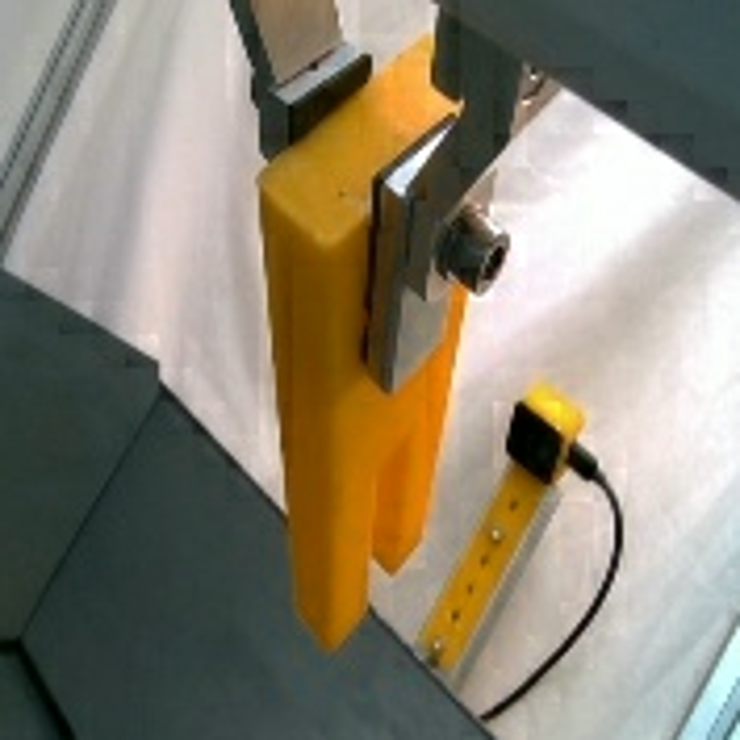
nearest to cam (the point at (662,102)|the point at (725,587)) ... the point at (662,102)
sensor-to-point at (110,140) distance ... 0.849 m
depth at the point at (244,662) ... 0.438 m
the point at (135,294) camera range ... 0.774 m
